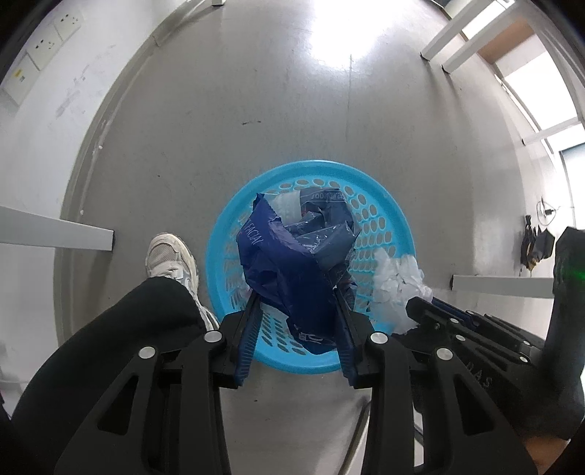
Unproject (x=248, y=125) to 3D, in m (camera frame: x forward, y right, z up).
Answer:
(0.506, -0.120, 0.296)

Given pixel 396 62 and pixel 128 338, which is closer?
pixel 128 338

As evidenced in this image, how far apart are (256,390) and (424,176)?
76.6 centimetres

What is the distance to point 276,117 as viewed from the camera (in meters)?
0.522

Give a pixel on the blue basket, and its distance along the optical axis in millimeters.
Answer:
(398, 234), 294 millimeters

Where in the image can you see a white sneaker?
[168, 256]

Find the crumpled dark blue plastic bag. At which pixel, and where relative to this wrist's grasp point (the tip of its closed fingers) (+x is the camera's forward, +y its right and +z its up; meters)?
(293, 270), offset (-0.027, -0.001, 0.022)

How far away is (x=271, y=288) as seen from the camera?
0.108 meters

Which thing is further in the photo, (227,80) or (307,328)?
(227,80)

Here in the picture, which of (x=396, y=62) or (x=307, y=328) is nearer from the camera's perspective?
(x=307, y=328)

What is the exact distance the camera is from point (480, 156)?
0.693 metres

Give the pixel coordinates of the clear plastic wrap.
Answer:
[398,284]

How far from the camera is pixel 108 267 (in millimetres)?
408

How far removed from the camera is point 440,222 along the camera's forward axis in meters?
0.600

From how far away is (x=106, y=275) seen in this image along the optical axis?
404 mm

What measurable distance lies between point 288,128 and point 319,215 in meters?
0.482

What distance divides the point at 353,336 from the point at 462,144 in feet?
3.225

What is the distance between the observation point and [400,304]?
16.5 cm

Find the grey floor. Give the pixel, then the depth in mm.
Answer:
[293,109], 532 mm

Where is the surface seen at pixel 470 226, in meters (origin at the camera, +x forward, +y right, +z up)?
(0.634, 0.627, 0.058)

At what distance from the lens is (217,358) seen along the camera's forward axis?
0.229ft

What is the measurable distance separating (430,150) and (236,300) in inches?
29.21

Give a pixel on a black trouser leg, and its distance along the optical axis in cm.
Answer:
(128, 346), 17.5 cm
